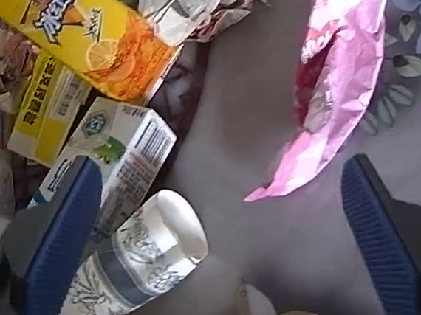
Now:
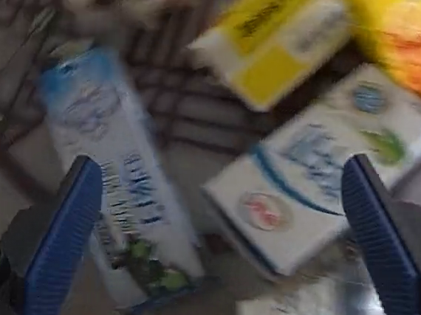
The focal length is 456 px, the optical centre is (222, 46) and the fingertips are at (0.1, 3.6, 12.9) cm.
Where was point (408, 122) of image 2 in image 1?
[123, 125]
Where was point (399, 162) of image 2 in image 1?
[120, 157]
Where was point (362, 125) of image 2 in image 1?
[92, 144]
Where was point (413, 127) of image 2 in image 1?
[127, 127]
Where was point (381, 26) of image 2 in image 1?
[86, 70]
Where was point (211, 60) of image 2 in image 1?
[17, 151]
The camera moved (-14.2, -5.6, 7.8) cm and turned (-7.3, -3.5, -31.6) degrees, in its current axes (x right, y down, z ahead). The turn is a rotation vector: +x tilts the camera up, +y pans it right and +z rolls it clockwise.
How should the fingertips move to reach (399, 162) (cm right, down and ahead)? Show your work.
Same point in image 1: (120, 157)
Lens distortion: too large to triangulate
Estimated depth ≈ 19.0 cm
Right of the camera ≈ 8.0 cm
Down from the camera ≈ 5.2 cm
From the fingertips = (right, down, depth) − fingertips = (8.0, 5.2, 19.0) − (0.1, 3.6, 12.9) = (7.9, 1.6, 6.1) cm
If I closed now, would that point be between the fingertips? no
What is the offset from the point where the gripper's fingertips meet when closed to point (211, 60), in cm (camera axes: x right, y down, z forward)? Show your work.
Same point in image 1: (17, 151)
Lens distortion: too large to triangulate
Estimated depth ≈ 25.7 cm
Right of the camera = (x − centre x) × depth / focal length = (211 − 222) × 25.7 / 456 = -0.6 cm
Down from the camera = (y − centre y) × depth / focal length = (60 − 46) × 25.7 / 456 = 0.8 cm
From the fingertips = (right, down, depth) − fingertips = (-0.6, 0.8, 25.7) − (0.1, 3.6, 12.9) = (-0.7, -2.8, 12.8) cm
If I closed now, would that point be between the fingertips? no
